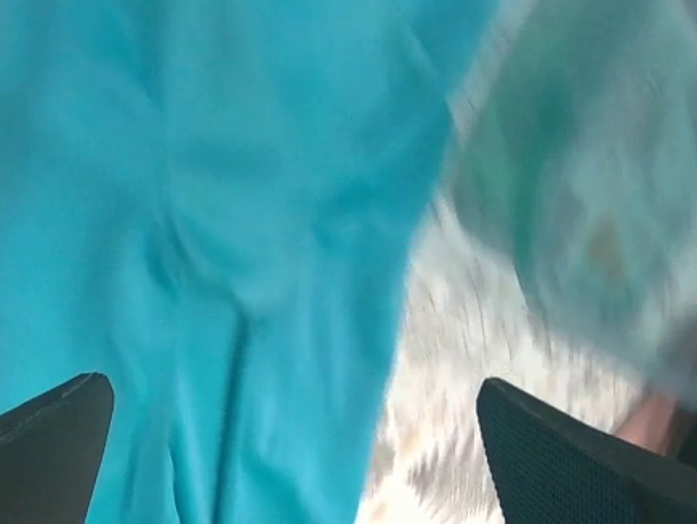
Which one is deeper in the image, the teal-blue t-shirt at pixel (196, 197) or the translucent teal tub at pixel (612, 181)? The translucent teal tub.
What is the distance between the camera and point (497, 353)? 46.6 cm.
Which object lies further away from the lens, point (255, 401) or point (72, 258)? Point (255, 401).
